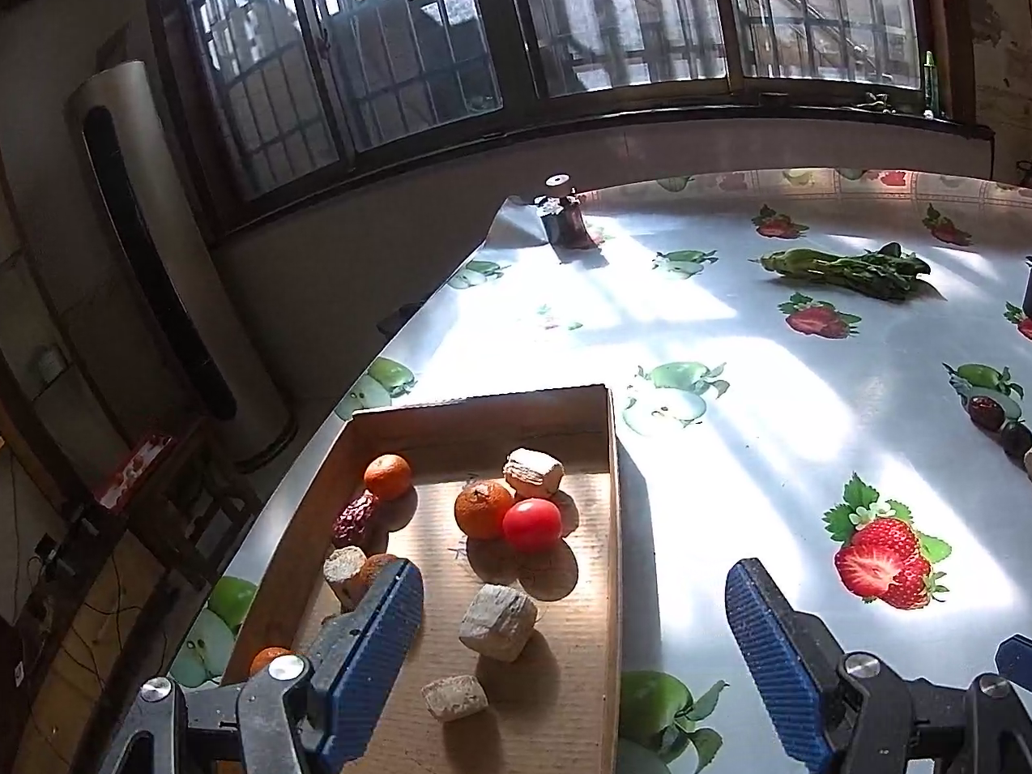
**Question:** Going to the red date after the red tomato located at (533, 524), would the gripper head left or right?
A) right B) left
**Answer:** B

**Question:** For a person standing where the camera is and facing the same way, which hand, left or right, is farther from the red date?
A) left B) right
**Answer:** B

